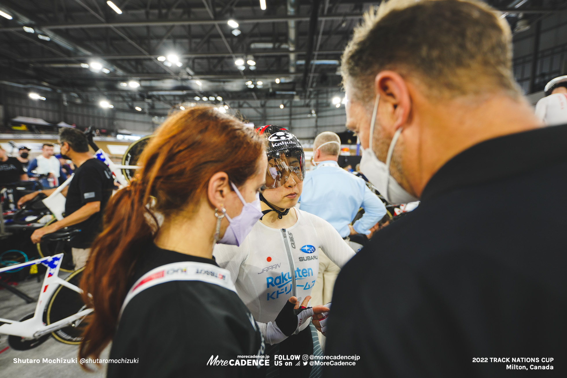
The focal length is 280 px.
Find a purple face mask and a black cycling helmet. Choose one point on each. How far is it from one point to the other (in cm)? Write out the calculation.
Purple face mask: at (241, 220), depth: about 51.1 cm
Black cycling helmet: at (281, 160), depth: about 70.8 cm
Gap in the image plane: about 14.7 cm
Depth gap = 70.8 - 51.1 = 19.7 cm
Straight-line distance = sqrt(gap in the image plane^2 + depth gap^2) = sqrt(14.7^2 + 19.7^2) = 24.6 cm
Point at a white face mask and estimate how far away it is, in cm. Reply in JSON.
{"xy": [382, 169], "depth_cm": 38.9}
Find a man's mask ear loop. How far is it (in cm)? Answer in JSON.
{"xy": [373, 122], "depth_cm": 36.9}
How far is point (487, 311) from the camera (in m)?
0.25
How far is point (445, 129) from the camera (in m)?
0.31
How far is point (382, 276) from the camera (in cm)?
27.0
